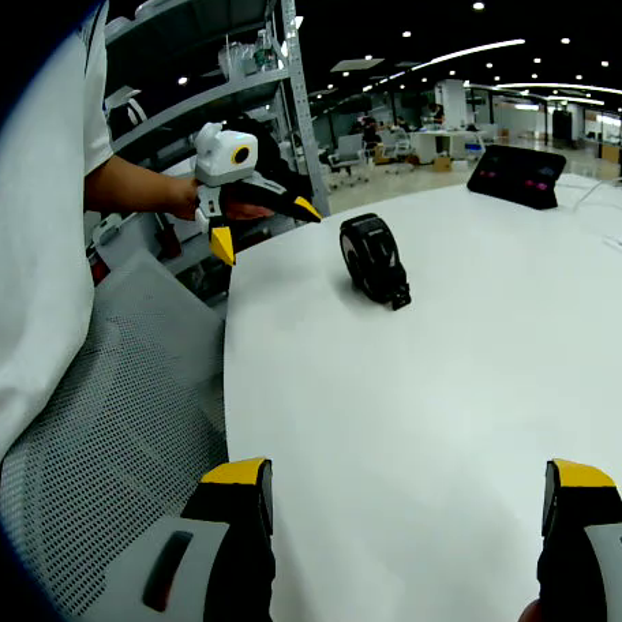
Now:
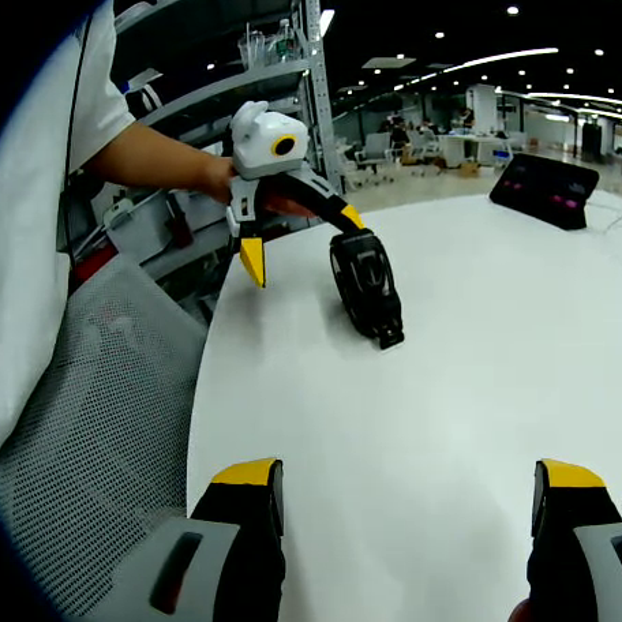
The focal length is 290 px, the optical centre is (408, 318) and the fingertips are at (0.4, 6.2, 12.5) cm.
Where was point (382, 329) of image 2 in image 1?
[393, 294]
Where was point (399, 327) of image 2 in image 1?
[406, 291]
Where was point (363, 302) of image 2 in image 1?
[374, 273]
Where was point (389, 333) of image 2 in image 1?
[399, 296]
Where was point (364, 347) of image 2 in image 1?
[377, 312]
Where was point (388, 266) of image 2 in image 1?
[393, 241]
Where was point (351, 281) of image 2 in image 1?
[363, 256]
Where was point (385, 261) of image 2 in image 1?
[391, 237]
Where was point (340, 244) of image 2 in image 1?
[350, 227]
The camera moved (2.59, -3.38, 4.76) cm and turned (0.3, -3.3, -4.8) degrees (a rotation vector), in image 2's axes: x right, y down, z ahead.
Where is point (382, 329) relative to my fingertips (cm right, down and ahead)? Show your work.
Same point in image 1: (393, 294)
Lens distortion: small
Without the rotation = (393, 294) rotated by (-0.3, 3.3, 4.8) degrees = (412, 295)
Shift in y = 295 - 329 = -34 px
Pixels from centre = 295 - 318 = -23 px
Depth = (focal length * move down - pixels from centre * move ahead) / shift = (290 * (-3.38) - (-23) * 4.76) / (-34) = (-980.2 - (-109.48)) / (-34) = -870.72 / (-34) = 25.6 cm
Right of the camera = (x - centre x) * depth / focal length = (382 - 408) * 25.6 / 290 = -2.3 cm
Down from the camera = (y - centre y) * depth / focal length = (329 - 318) * 25.6 / 290 = 1.0 cm
Offset = (right, down, depth) - fingertips = (-2.3, 1.0, 25.6) - (0.4, 6.2, 12.5) = (-2.7, -5.2, 13.1) cm
Is that point where the fingertips would close? no
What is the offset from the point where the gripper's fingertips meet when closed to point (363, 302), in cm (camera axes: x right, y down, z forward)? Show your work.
Same point in image 1: (374, 273)
Lens distortion: small
Without the rotation = (374, 273) rotated by (-0.3, 3.3, 4.8) degrees = (395, 273)
Shift in x = 395 - 363 = 32 px
Pixels from centre = 395 - 408 = -13 px
Depth = (focal length * move right - pixels from centre * move ahead) / shift = (290 * 2.59 - (-13) * 4.76) / 32 = (751.1 - (-61.88)) / 32 = 812.98 / 32 = 25.4 cm
Right of the camera = (x - centre x) * depth / focal length = (363 - 408) * 25.4 / 290 = -3.9 cm
Down from the camera = (y - centre y) * depth / focal length = (302 - 318) * 25.4 / 290 = -1.4 cm
Offset = (right, down, depth) - fingertips = (-3.9, -1.4, 25.4) - (0.4, 6.2, 12.5) = (-4.3, -7.6, 12.9) cm
Is that point where the fingertips would close? no
